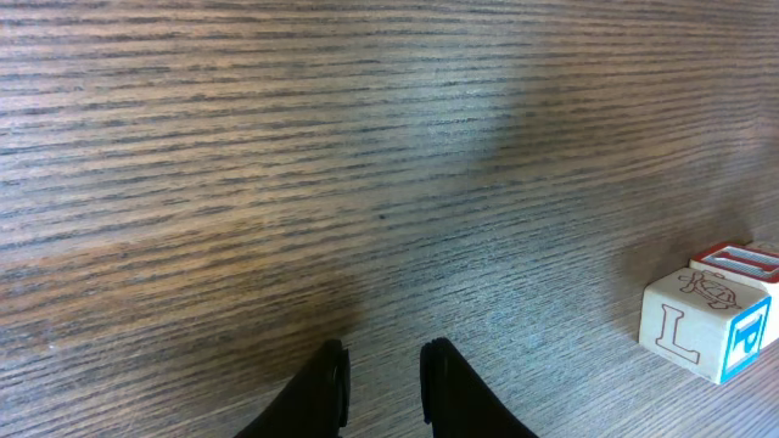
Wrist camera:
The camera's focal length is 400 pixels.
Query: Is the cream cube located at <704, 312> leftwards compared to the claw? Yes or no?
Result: no
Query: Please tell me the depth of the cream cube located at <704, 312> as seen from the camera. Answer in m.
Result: roughly 0.14 m
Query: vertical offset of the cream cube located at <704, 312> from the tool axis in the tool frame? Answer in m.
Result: 0.02 m down
